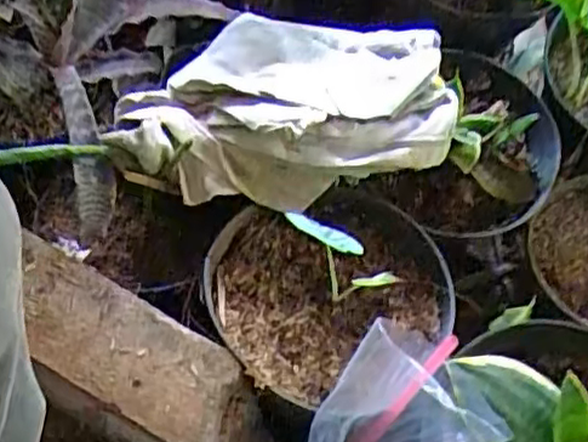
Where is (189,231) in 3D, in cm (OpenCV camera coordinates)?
(-8.2, 0.8, 57.4)

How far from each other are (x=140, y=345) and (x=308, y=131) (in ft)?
0.645

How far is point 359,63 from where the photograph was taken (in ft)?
1.984

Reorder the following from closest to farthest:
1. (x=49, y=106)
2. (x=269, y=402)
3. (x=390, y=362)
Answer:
1. (x=390, y=362)
2. (x=269, y=402)
3. (x=49, y=106)

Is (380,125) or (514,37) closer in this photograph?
(380,125)

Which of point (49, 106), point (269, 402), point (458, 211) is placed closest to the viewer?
point (269, 402)

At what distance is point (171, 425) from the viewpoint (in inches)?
18.99

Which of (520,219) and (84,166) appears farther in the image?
(520,219)

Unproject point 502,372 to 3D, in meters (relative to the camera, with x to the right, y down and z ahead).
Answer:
(0.141, 0.102, 0.499)

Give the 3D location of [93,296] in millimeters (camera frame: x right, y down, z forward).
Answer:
(-143, 54, 521)

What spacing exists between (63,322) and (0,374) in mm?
283

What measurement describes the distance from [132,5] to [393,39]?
21.8cm

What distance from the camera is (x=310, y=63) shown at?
60.5 cm

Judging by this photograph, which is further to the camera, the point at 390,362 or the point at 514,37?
the point at 514,37

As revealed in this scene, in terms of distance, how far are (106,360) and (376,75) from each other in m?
0.297

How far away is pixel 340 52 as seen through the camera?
2.008 ft

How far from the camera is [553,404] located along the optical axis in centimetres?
50.3

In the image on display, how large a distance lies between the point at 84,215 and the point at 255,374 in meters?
0.178

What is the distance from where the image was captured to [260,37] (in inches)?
24.03

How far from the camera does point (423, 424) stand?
0.494 m

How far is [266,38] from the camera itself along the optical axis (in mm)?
623

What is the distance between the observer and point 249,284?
0.562 m

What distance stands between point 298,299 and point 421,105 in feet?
0.578
